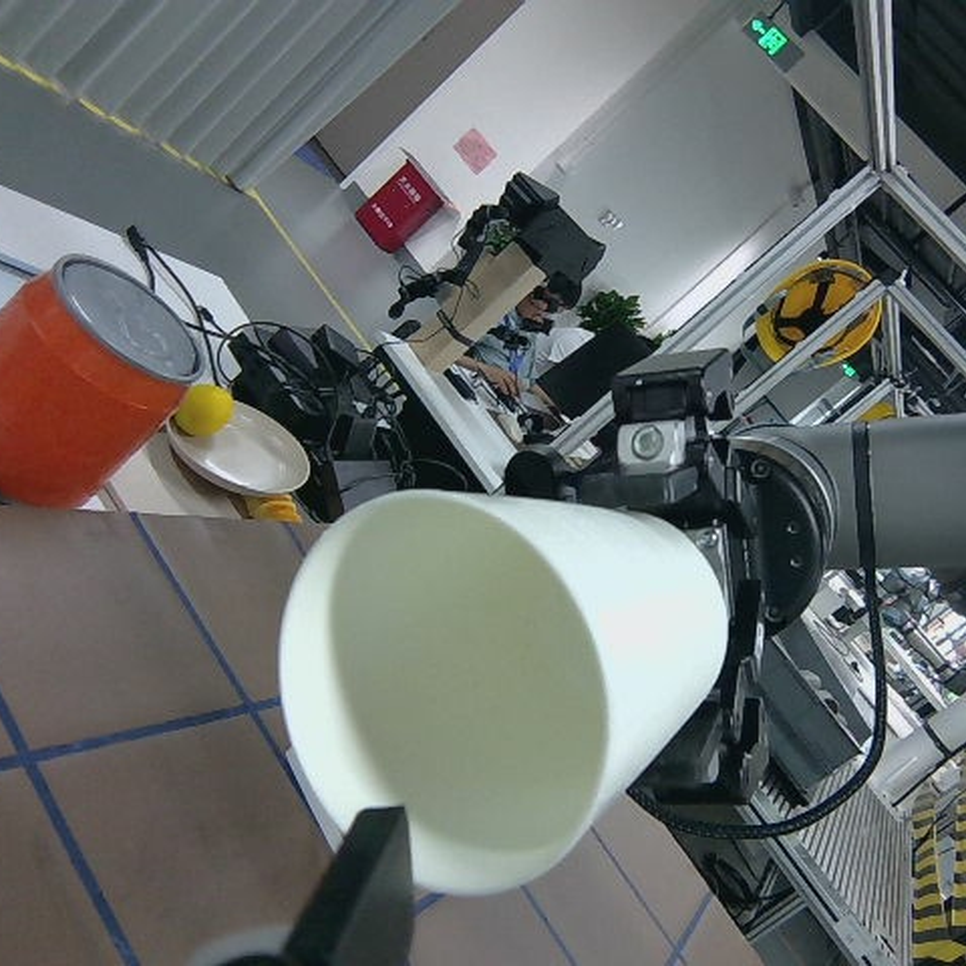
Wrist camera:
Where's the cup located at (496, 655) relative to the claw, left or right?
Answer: left
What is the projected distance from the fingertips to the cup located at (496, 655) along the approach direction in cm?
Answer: approx. 2.6 centimetres
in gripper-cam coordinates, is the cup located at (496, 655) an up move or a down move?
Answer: up
